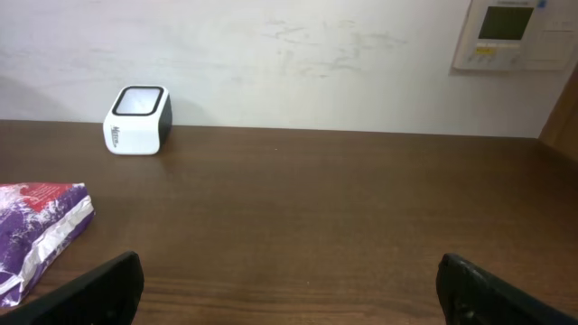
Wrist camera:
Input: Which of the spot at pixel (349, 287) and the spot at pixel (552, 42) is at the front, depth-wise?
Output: Closer: the spot at pixel (349, 287)
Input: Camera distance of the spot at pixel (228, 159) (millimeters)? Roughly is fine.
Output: Around 509 mm.
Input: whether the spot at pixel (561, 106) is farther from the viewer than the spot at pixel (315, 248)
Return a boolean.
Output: True
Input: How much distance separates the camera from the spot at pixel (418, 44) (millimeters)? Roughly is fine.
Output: The depth is 550 mm.
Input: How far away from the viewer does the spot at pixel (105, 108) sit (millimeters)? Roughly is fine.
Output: I'd say 612 mm.
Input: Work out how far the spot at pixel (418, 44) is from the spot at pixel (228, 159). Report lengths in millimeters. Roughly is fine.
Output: About 414 mm.
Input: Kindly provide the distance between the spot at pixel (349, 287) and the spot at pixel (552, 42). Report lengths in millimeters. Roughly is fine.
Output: They're about 612 mm apart.
